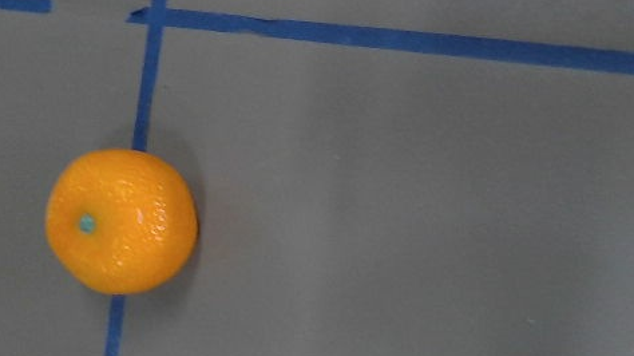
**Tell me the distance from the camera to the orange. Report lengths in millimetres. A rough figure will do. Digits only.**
300

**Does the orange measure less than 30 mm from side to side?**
No

